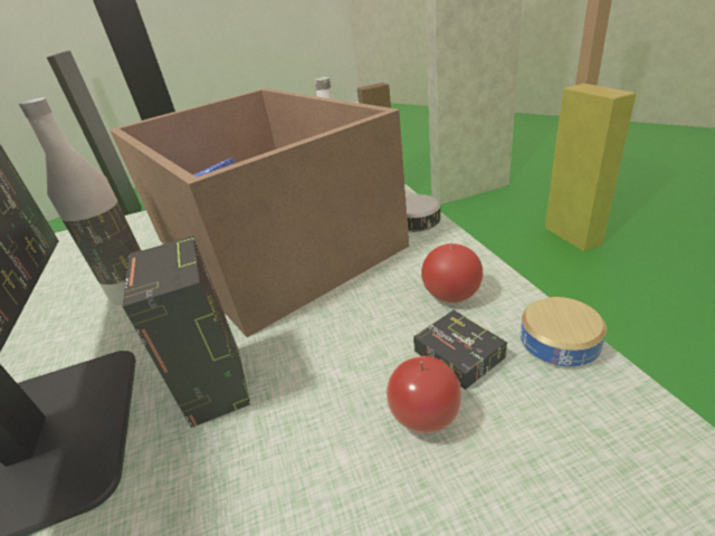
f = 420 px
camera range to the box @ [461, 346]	464mm
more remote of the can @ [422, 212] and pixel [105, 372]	the can @ [422, 212]
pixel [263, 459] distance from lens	411mm
